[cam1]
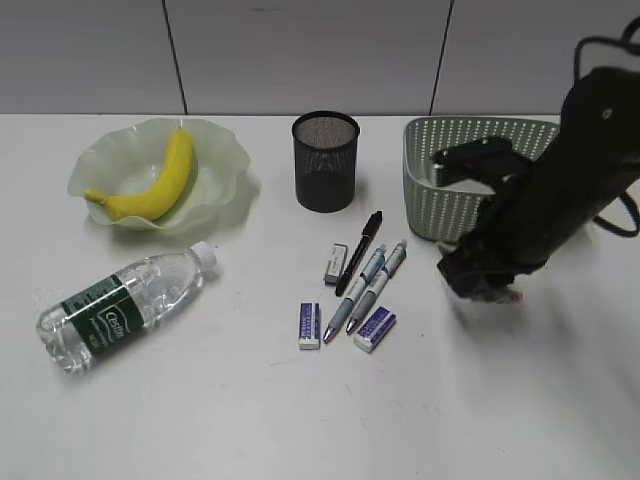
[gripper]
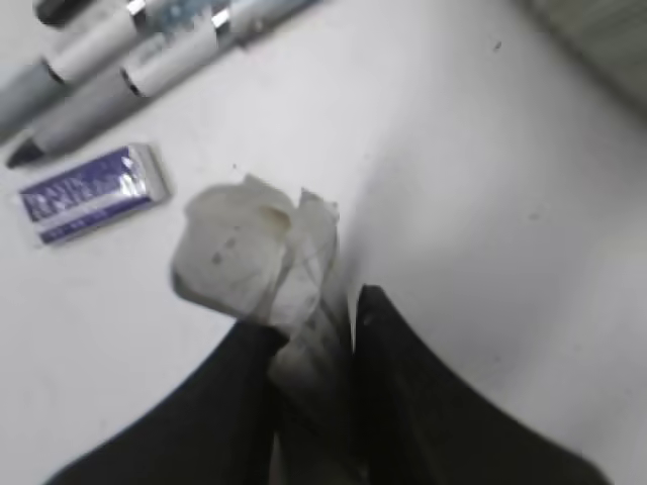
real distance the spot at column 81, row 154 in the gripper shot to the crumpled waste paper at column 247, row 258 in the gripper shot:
101 mm
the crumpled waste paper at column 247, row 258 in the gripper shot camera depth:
96 mm
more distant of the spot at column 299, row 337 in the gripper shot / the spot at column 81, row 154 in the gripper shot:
The spot at column 81, row 154 in the gripper shot
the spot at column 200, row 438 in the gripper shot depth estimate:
64 mm
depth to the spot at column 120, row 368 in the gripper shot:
182 mm
